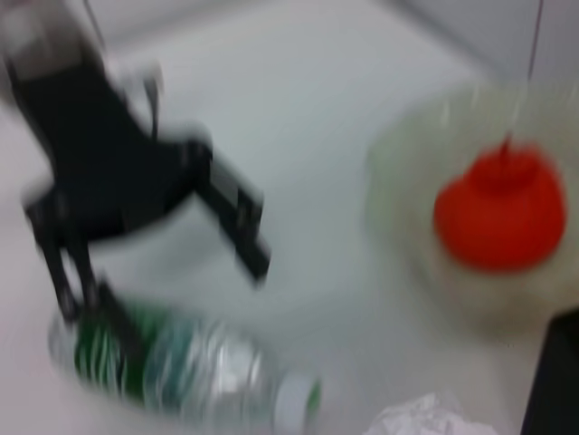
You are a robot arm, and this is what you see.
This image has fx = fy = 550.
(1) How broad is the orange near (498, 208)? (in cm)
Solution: 8.7 centimeters, roughly.
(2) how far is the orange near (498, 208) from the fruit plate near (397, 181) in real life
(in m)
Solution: I get 0.086 meters.
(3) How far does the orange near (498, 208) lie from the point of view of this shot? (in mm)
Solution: Somewhere near 361 millimeters.
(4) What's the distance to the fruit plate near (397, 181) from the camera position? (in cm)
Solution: Approximately 42.5 centimeters.
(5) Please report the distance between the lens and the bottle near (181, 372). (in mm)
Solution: I'd estimate 324 millimeters.
